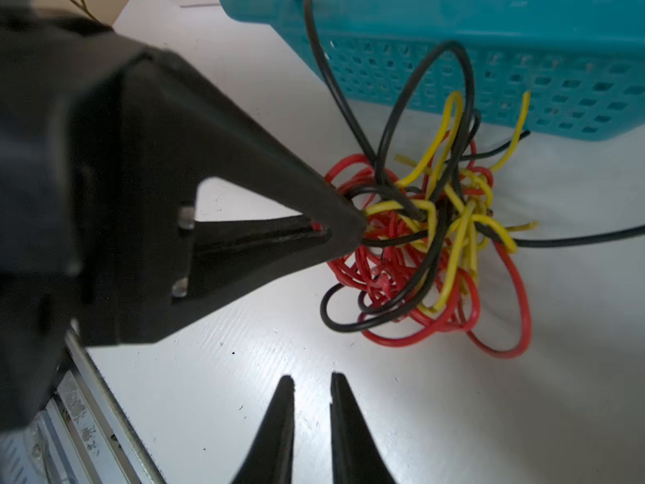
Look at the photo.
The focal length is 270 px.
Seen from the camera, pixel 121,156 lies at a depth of 2 in.
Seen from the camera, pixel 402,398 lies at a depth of 7 in.
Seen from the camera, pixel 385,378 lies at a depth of 7 in.
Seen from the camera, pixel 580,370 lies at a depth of 6 in.
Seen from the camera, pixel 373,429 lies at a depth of 7 in.
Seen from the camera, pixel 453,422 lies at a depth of 6 in.
